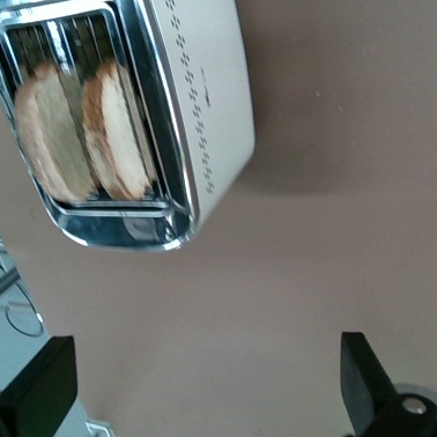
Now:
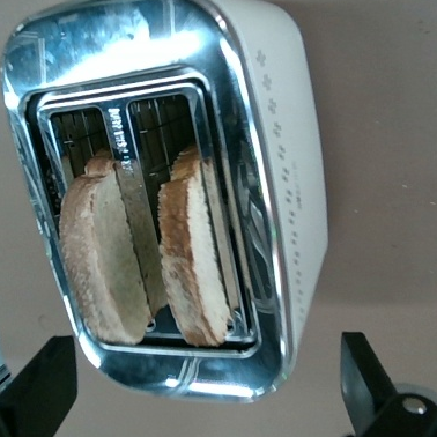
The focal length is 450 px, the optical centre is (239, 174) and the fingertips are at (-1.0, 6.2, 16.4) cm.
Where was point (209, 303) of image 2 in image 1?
[126, 169]
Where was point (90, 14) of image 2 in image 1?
out of view
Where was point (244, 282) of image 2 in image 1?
[157, 158]
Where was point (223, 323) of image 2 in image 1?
[141, 186]
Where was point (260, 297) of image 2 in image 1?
[169, 169]
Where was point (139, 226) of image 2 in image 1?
[79, 116]
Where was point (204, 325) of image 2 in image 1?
[119, 183]
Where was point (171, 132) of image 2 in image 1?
[105, 45]
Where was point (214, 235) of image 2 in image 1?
[132, 122]
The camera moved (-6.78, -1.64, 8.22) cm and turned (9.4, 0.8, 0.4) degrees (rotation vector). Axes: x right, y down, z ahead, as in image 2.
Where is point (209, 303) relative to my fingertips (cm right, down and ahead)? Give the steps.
In image 1: (126, 169)
Lens distortion: small
With the camera's turn undone = (126, 169) rotated by (-9.4, -0.8, -0.4) degrees = (118, 244)
Parallax in x = 118 - 209 = -91 px
Pixels from centre = 118 - 239 = -121 px
Depth = (focal length * move right - pixels from centre * move ahead) / parallax = (450 * (-6.78) - (-121) * 8.22) / (-91) = (-3051 - (-994.62)) / (-91) = -2056.38 / (-91) = 22.6 cm
Right of the camera = (x - centre x) * depth / focal length = (209 - 239) * 22.6 / 450 = -1.5 cm
Down from the camera = (y - centre y) * depth / focal length = (303 - 174) * 22.6 / 450 = 6.5 cm
From the fingertips = (right, down, depth) - fingertips = (-1.5, 6.5, 22.6) - (-1.0, 6.2, 16.4) = (-0.5, 0.3, 6.2) cm
Would the fingertips close on that exact spot? no
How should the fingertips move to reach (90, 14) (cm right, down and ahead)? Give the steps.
In image 1: out of view, so can't triangulate
Estimated depth: about 22.1 cm
Right of the camera = (x - centre x) * depth / focal length = (90 - 239) * 22.1 / 450 = -7.3 cm
Down from the camera = (y - centre y) * depth / focal length = (14 - 174) * 22.1 / 450 = -7.9 cm
From the fingertips = (right, down, depth) - fingertips = (-7.3, -7.9, 22.1) - (-1.0, 6.2, 16.4) = (-6.3, -14.1, 5.7) cm
Would the fingertips close on that exact spot? no
